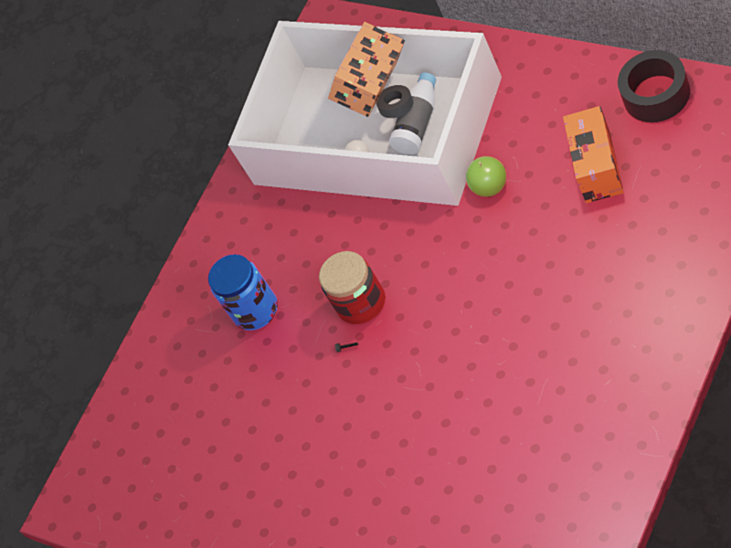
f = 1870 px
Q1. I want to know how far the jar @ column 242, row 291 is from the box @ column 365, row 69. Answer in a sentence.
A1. As the crow flies, the jar @ column 242, row 291 to the box @ column 365, row 69 is 43 centimeters.

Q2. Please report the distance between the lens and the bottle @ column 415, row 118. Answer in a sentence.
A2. The z-distance from the camera to the bottle @ column 415, row 118 is 312 centimeters.

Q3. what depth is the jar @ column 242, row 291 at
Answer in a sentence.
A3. The distance between the lens and the jar @ column 242, row 291 is 297 centimeters.

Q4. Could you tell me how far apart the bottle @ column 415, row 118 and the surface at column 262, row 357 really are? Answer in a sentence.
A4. The distance of the bottle @ column 415, row 118 from the surface at column 262, row 357 is about 47 centimeters.

